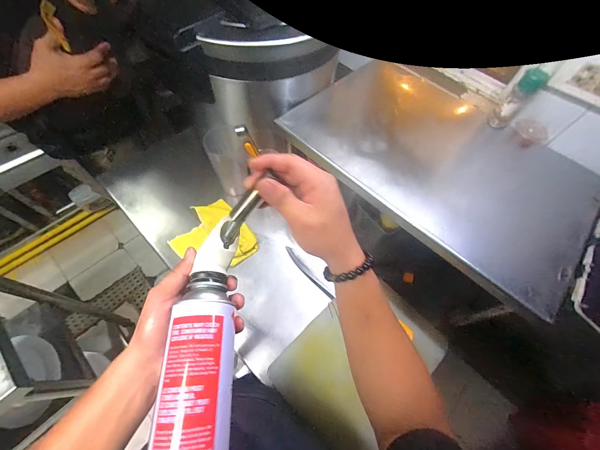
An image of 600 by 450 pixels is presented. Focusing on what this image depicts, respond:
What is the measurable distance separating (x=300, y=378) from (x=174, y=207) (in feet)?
1.736

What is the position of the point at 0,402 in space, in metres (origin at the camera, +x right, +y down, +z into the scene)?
(-0.526, 0.311, 0.452)

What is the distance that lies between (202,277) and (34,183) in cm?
158.6

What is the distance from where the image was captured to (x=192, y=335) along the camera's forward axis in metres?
0.236

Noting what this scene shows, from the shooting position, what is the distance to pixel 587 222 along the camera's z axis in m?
0.474

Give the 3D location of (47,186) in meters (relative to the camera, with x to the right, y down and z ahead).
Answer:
(-1.302, -0.200, 1.330)

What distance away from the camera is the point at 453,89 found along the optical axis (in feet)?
2.068

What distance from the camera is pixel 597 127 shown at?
60.8 centimetres

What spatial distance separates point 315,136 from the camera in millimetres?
521

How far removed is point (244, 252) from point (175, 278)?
1.043 feet

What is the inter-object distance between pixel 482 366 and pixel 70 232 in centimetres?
206.5

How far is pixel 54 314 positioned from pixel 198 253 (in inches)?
37.72

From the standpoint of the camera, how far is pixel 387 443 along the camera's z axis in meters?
0.286

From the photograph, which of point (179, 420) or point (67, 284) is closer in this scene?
point (179, 420)

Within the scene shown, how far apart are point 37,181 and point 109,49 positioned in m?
1.129

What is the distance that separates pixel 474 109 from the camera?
0.594 meters

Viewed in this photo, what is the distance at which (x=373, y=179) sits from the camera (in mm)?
466

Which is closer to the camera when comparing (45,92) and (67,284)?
(45,92)

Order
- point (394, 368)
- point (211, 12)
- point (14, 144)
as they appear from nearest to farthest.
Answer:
point (394, 368) → point (211, 12) → point (14, 144)

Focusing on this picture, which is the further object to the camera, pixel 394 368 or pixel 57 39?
pixel 57 39

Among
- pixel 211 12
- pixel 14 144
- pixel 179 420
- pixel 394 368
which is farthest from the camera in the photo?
pixel 14 144

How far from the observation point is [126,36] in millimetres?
668

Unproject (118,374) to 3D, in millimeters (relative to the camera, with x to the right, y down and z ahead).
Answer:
(-181, 149, 257)
